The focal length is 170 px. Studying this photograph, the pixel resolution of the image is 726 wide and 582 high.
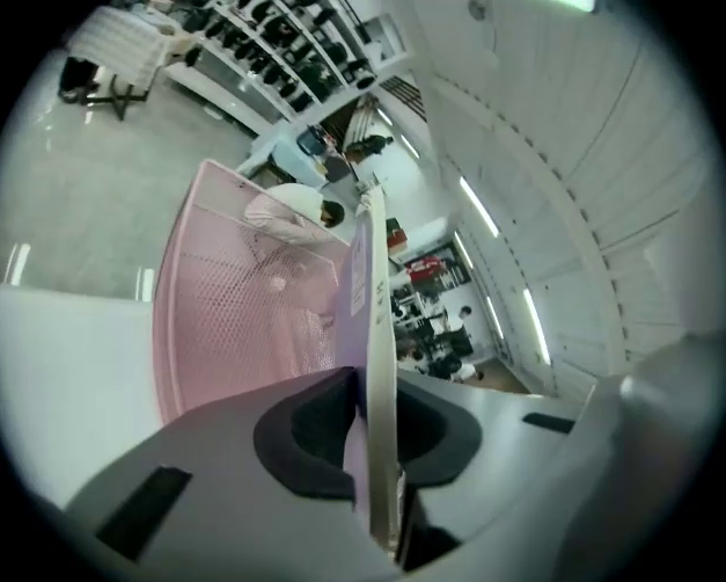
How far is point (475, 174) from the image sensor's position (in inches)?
105.37

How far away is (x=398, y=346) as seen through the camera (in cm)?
245.0

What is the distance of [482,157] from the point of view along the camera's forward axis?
2.116 metres

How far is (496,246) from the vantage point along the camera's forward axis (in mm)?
3339

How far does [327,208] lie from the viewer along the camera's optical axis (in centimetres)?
137.0

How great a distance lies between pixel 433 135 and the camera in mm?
2799

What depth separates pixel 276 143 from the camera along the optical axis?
109.3cm

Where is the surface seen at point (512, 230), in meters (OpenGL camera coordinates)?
(2.605, 1.042, -2.416)

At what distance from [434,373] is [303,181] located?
15.924ft

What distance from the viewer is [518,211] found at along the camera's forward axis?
6.577 ft

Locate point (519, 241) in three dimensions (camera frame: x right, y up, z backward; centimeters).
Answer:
(266.6, 82.1, -234.4)

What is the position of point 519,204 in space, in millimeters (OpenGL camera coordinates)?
(2284, 1243, -1889)

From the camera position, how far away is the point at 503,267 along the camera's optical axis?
3.427 m
